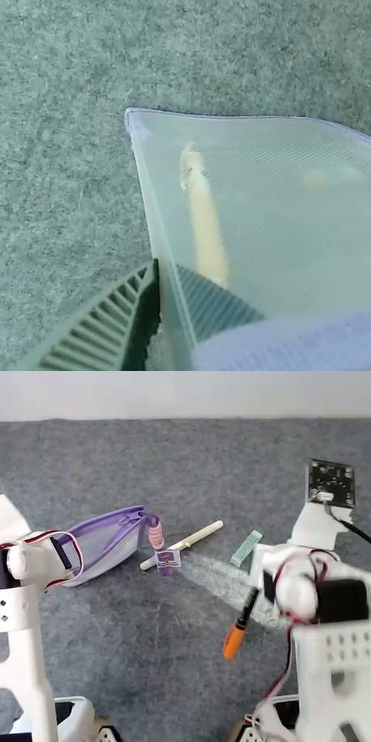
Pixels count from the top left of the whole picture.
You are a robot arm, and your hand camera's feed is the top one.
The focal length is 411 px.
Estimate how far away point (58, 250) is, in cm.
25.3
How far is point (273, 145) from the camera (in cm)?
19.8
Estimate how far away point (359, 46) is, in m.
0.28
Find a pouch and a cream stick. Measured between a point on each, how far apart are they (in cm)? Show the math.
Pouch: at (314, 224), depth ≈ 18.5 cm
Cream stick: at (205, 215), depth ≈ 17.9 cm
Gap in the image plane ≈ 4.9 cm
Depth gap = 18.5 − 17.9 = 0.6 cm
Straight-line distance = √(gap in the image plane² + depth gap²) = √(4.9² + 0.6²) = 4.9 cm
